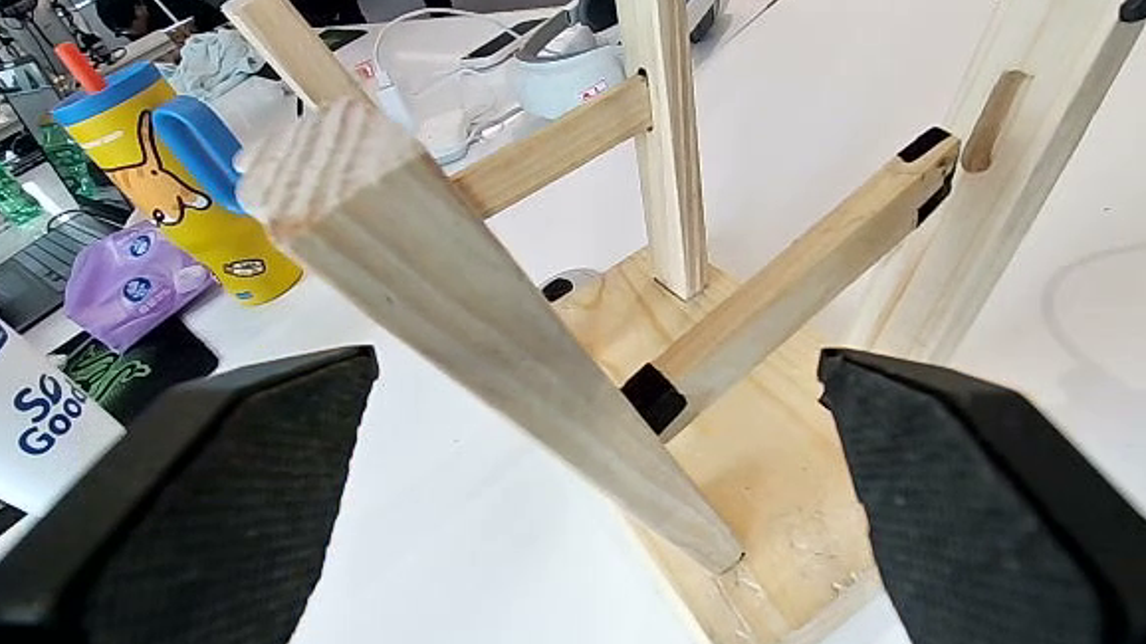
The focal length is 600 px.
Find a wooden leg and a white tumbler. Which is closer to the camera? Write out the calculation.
Wooden leg: at (659, 48), depth ≈ 22.7 cm
White tumbler: at (24, 430), depth ≈ 36.3 cm
Comparison: 22.7 < 36.3
Answer: wooden leg
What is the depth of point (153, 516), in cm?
5.3
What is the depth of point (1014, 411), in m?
0.065
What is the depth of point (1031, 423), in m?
0.063
